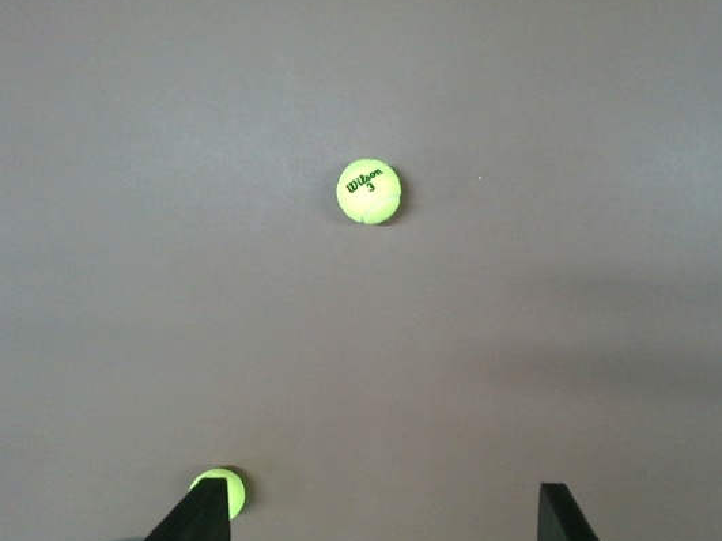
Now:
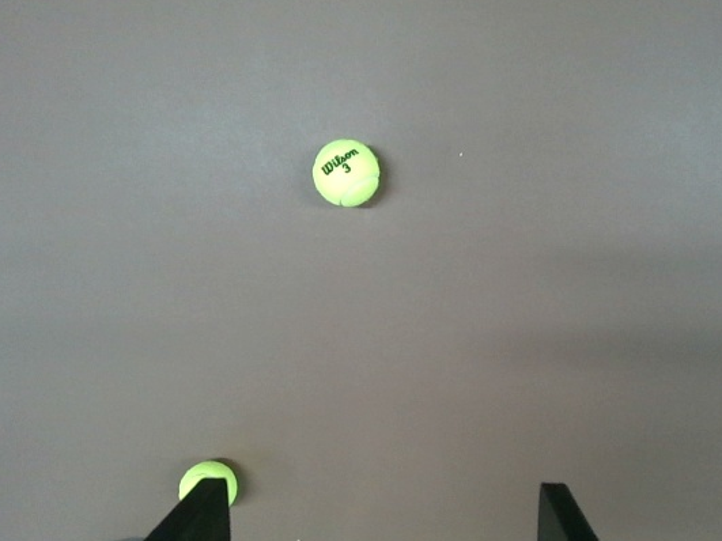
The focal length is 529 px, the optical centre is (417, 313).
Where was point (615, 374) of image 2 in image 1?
[621, 396]
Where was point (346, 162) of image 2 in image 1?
[370, 181]
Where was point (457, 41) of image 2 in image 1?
[480, 70]
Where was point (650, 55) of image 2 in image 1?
[664, 90]
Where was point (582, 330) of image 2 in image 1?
[591, 352]
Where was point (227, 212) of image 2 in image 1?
[250, 225]
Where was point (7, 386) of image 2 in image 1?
[21, 387]
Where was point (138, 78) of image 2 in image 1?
[170, 92]
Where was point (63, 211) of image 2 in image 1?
[88, 217]
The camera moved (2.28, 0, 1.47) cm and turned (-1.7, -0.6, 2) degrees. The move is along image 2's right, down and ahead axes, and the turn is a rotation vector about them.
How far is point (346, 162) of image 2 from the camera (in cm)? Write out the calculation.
In image 1: (370, 181)
Lens distortion: small
Without the rotation = (370, 181) rotated by (1.7, 0.6, -2) degrees = (370, 166)
Parallax in x = 370 - 346 = 24 px
Pixels from centre = 370 - 417 = -47 px
Depth = (focal length * move right - pixels from centre * move ahead) / parallax = (529 * 2.28 - (-47) * 1.47) / 24 = (1206.12 - (-69.09)) / 24 = 1275.21 / 24 = 53.1 cm
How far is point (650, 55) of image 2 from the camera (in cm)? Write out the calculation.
In image 1: (664, 90)
Lens distortion: small
Without the rotation = (664, 90) rotated by (1.7, 0.6, -2) degrees = (666, 61)
Parallax in x = 666 - 650 = 16 px
Pixels from centre = 666 - 417 = 249 px
Depth = (focal length * move right - pixels from centre * move ahead) / parallax = (529 * 2.28 - 249 * 1.47) / 16 = (1206.12 - 366.03) / 16 = 840.09 / 16 = 52.5 cm
